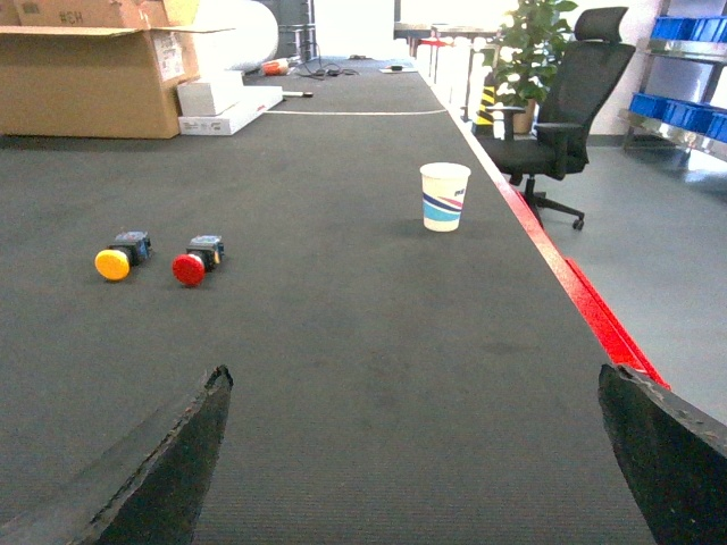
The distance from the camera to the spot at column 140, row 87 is 1.096 meters.
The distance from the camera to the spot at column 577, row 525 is 0.307 meters.
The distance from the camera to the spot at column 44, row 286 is 0.552 meters.
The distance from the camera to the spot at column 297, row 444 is 0.359 meters.
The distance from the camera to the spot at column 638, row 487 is 0.085 meters.
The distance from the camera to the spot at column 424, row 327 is 0.490 meters.
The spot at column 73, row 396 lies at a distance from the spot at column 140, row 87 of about 0.949 meters.
